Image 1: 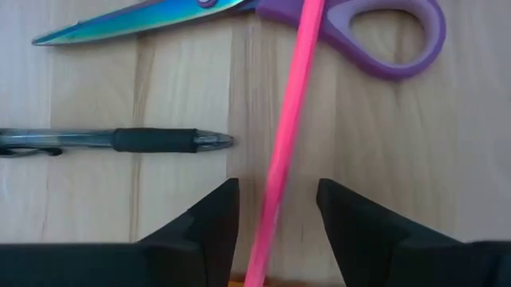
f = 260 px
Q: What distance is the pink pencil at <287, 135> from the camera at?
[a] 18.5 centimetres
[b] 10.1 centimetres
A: [b] 10.1 centimetres
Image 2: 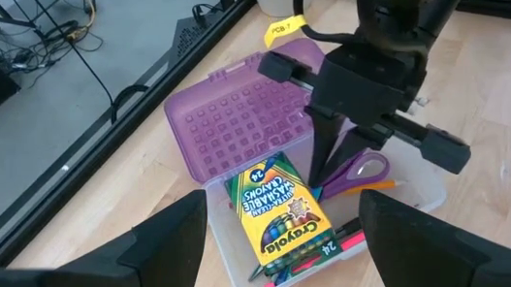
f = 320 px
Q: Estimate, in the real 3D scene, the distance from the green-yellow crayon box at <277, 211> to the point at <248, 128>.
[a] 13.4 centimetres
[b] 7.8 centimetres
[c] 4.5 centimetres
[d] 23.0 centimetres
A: [a] 13.4 centimetres
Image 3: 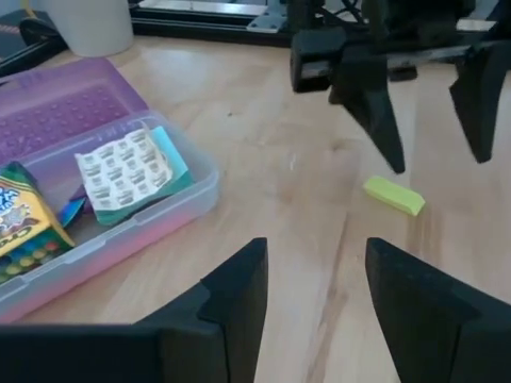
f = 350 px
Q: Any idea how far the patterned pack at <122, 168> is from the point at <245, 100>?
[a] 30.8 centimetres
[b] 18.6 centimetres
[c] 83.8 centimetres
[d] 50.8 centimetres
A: [b] 18.6 centimetres
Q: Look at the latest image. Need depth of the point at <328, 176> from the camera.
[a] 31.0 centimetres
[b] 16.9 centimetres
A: [a] 31.0 centimetres
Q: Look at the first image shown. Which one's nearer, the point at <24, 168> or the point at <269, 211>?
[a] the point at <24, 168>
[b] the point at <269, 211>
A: [b] the point at <269, 211>
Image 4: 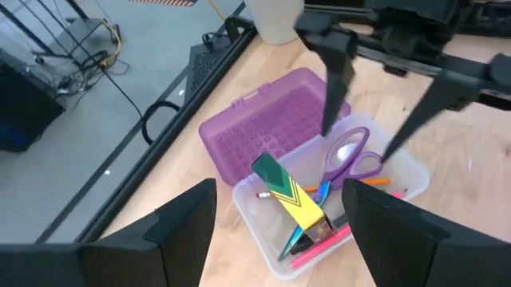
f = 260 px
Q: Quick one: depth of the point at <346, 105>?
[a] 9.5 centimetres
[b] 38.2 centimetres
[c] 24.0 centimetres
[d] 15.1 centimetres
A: [b] 38.2 centimetres
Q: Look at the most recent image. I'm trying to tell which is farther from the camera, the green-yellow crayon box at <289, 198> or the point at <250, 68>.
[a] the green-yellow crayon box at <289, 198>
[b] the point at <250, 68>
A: [b] the point at <250, 68>
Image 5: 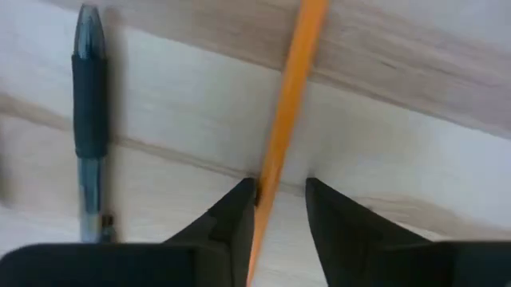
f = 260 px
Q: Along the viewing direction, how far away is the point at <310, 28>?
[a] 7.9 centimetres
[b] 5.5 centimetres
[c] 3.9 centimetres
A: [a] 7.9 centimetres
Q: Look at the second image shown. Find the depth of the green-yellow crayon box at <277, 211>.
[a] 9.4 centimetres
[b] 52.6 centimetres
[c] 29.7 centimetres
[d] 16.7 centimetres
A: [c] 29.7 centimetres
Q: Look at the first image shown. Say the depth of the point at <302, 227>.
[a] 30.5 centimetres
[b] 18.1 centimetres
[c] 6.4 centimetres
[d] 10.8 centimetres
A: [d] 10.8 centimetres
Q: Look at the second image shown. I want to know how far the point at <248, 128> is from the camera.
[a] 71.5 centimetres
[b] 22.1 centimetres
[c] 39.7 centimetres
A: [c] 39.7 centimetres
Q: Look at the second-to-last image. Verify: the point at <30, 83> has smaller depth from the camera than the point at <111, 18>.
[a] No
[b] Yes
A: [b] Yes
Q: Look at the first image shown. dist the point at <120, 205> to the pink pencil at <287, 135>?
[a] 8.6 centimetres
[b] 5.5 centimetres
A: [a] 8.6 centimetres
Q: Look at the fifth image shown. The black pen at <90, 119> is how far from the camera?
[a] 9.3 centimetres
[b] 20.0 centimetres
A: [a] 9.3 centimetres
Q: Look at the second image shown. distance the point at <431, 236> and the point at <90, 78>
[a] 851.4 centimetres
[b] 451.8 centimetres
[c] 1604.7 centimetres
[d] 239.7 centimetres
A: [d] 239.7 centimetres
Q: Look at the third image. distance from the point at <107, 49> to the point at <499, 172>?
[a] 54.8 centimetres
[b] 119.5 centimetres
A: [a] 54.8 centimetres
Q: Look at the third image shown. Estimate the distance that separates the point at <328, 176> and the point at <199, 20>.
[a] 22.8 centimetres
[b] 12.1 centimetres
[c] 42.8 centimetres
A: [c] 42.8 centimetres
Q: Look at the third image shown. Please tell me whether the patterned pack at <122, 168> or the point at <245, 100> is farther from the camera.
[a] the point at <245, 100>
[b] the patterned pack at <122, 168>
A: [a] the point at <245, 100>
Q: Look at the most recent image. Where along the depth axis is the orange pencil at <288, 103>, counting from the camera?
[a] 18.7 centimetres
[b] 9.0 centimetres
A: [b] 9.0 centimetres
